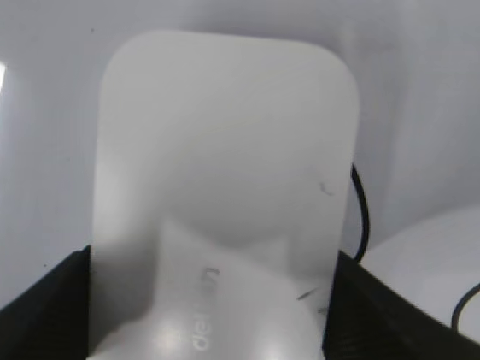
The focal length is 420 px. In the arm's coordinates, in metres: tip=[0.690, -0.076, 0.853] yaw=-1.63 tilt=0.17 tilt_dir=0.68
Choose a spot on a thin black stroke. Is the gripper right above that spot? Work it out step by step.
Thin black stroke: at (365, 217)
Going straight down, the gripper lands at: (204, 277)
Offset right in the image ≈ 0.047 m
Offset up in the image ≈ 0.014 m
Image right, in the arm's axes = (cos(yaw), sin(yaw)) = (cos(-1.63), sin(-1.63)) = (-0.059, -0.998)
Image up, in the arm's axes = (-sin(yaw), cos(yaw)) = (0.998, -0.059)
Move = offset right * image right + offset up * image up = 0.047 * (-0.059, -0.998) + 0.014 * (0.998, -0.059) = (0.011, -0.048) m
Goal = tip + move = (0.690, -0.076) + (0.011, -0.048) = (0.701, -0.124) m
Length of the move = sqrt(0.011^2 + (-0.048)^2) = 0.049 m
Lined up (within 0.02 m)? 0.049 >= 0.02, so no
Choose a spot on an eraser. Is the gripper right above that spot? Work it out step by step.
Eraser: at (220, 214)
Going straight down, the gripper lands at: (204, 277)
Offset right in the image ≈ 0.006 m
Offset up in the image ≈ 0.025 m
Image right, in the arm's axes = (cos(yaw), sin(yaw)) = (cos(-1.63), sin(-1.63)) = (-0.059, -0.998)
Image up, in the arm's axes = (-sin(yaw), cos(yaw)) = (0.998, -0.059)
Move = offset right * image right + offset up * image up = 0.006 * (-0.059, -0.998) + 0.025 * (0.998, -0.059) = (0.025, -0.007) m
Goal = tip + move = (0.690, -0.076) + (0.025, -0.007) = (0.715, -0.083) m
Length of the move = sqrt(0.025^2 + (-0.007)^2) = 0.026 m
Lined up (within 0.02 m)? 0.026 >= 0.02, so no
